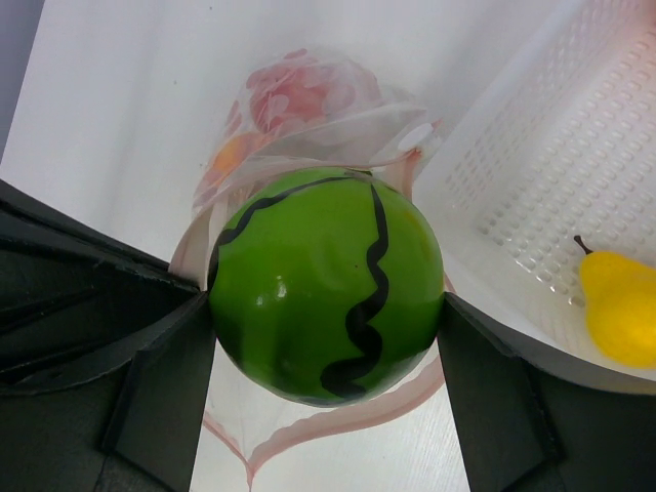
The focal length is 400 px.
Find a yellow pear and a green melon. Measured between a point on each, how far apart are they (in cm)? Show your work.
Yellow pear: at (620, 309), depth ≈ 26.0 cm
Green melon: at (326, 288), depth ≈ 10.8 cm
Difference across the image ≈ 19.3 cm
Depth difference = 26.0 - 10.8 = 15.2 cm
Distance = √(difference across the image² + depth difference²) = √(19.3² + 15.2²) = 24.6 cm
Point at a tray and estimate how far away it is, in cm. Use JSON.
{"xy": [533, 154], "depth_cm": 34.1}
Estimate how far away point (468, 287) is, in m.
0.353
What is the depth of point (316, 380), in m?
0.114
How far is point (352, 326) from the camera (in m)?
0.109
